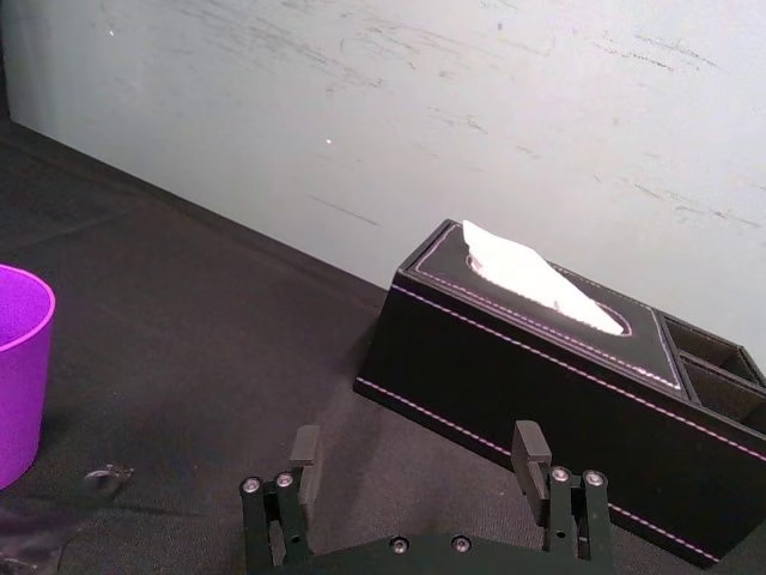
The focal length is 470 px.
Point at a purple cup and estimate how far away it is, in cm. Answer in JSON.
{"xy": [18, 361], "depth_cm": 16.4}
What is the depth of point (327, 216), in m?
0.729
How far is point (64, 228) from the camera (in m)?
0.371
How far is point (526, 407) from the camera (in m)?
0.275
